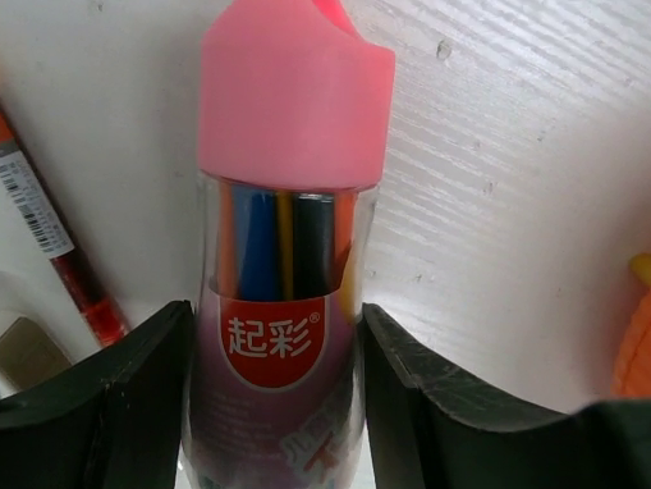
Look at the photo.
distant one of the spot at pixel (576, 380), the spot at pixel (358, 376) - the spot at pixel (576, 380)
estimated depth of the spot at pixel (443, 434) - 6.5 cm
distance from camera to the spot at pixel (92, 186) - 13.8 cm
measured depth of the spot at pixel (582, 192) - 15.2 cm
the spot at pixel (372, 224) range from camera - 14.9 cm
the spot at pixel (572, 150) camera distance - 14.7 cm
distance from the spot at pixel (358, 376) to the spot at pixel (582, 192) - 8.6 cm
